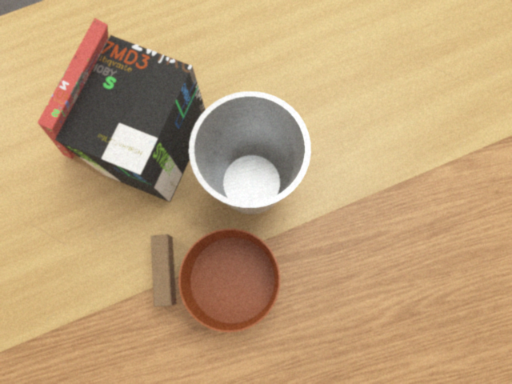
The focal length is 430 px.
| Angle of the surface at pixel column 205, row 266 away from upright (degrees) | 90 |
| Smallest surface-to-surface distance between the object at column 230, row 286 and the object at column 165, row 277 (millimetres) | 11 |
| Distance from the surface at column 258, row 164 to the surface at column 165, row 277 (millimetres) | 122 |
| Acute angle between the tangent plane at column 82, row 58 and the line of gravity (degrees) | 71 |
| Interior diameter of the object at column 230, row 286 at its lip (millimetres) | 72 |
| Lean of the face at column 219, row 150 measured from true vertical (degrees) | 7 |
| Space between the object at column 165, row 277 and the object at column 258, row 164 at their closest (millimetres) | 51 |
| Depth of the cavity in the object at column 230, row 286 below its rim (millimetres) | 39 |
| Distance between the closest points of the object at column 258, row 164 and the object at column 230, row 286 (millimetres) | 14 |
